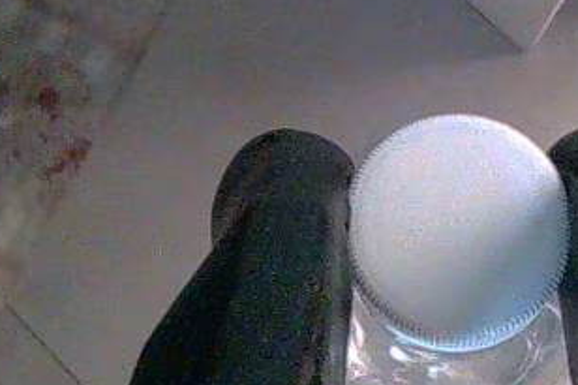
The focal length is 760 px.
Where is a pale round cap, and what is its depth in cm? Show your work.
Position in the image: (456, 200)
Endpoints: (459, 115), (459, 350)
Size in pixels = 350 - 115 = 235 px
True size ≈ 2.8 cm
Depth = focal length × true size / size in pixels = 760 × 2.8 / 235 = 9.1 cm
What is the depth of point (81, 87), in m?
0.709
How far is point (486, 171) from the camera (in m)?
0.090
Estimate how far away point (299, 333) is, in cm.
6.3
